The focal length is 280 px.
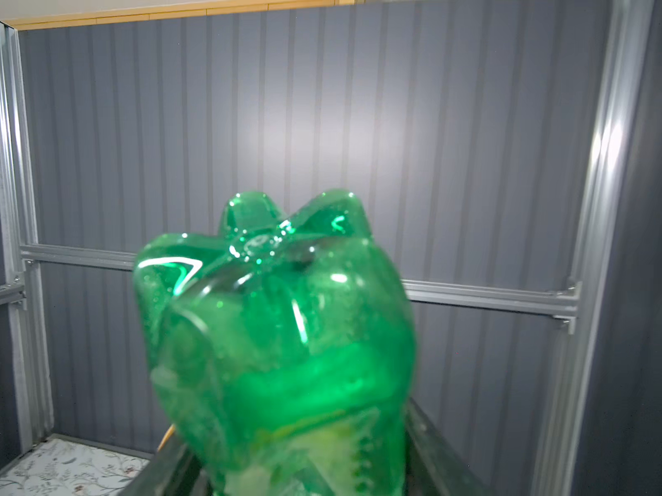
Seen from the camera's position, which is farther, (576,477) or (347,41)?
(576,477)

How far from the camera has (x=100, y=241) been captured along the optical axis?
2.020 feet

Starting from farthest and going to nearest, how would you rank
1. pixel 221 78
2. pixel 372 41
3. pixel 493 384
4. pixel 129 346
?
pixel 129 346 > pixel 493 384 > pixel 221 78 > pixel 372 41

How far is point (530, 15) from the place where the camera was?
474 millimetres

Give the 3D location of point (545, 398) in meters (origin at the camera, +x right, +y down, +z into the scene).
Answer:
(0.404, 0.267, 0.571)

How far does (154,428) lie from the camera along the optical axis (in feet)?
2.216

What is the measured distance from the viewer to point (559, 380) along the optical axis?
55.5 centimetres

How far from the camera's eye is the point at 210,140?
21.72 inches

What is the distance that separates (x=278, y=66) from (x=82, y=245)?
60.2cm

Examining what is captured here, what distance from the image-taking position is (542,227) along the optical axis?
1.719 ft

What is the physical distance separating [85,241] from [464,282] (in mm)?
846

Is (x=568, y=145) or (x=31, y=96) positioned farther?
(x=31, y=96)

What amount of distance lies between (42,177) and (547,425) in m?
1.203

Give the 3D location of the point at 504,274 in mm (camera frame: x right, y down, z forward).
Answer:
(316, 44, 543)

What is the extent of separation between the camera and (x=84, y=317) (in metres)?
0.647

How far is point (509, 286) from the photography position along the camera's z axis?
54.5cm

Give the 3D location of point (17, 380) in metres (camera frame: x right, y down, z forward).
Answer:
(-0.791, 0.315, 0.641)

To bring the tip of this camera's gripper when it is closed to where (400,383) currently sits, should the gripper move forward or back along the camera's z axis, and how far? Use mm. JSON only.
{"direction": "back", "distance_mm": 29}

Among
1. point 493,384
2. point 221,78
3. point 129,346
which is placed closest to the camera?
point 221,78

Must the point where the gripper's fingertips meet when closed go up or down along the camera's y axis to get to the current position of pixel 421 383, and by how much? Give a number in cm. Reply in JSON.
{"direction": "down", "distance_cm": 21.1}

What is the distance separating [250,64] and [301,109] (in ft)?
0.430

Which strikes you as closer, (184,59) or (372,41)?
(372,41)

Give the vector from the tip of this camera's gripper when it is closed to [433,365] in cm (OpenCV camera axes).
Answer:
(21.1, 17.2, 48.8)

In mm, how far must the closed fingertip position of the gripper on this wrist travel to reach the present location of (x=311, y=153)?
495

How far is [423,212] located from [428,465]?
1.657 ft

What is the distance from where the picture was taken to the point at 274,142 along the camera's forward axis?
0.540 m

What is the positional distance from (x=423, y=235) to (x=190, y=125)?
514 millimetres
